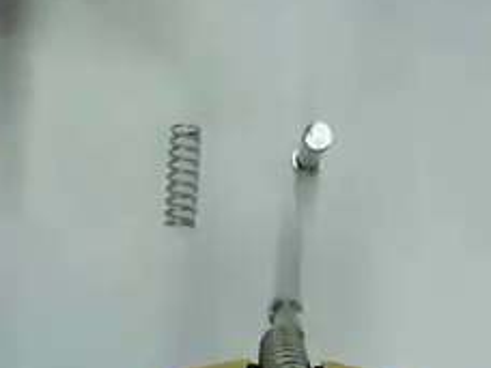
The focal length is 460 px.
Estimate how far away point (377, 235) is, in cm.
23.2
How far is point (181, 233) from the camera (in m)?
0.232
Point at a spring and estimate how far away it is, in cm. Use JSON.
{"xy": [184, 138], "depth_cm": 23.9}
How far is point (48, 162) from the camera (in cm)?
23.7
